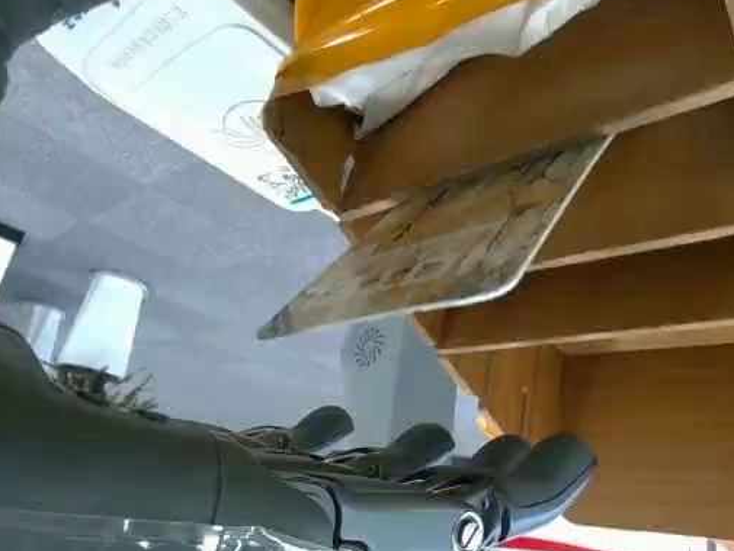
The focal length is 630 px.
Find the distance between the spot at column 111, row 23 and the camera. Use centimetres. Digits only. 19.3
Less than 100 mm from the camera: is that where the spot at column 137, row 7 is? no
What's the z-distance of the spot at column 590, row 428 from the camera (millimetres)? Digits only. 219
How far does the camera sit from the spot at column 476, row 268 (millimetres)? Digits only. 91
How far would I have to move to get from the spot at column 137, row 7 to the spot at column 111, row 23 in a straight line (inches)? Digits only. 0.5
